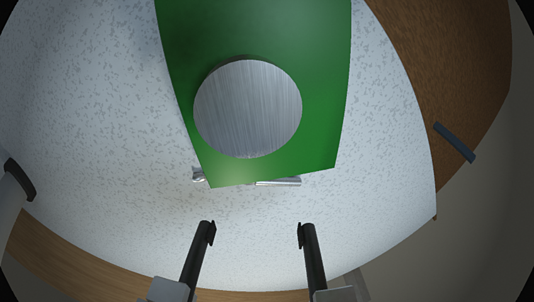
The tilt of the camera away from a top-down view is 39 deg.
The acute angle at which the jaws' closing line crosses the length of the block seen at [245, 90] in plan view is 86 deg.
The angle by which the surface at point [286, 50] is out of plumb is 90 deg.
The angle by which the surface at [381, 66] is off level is 0 deg.
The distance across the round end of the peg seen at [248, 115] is 3cm.
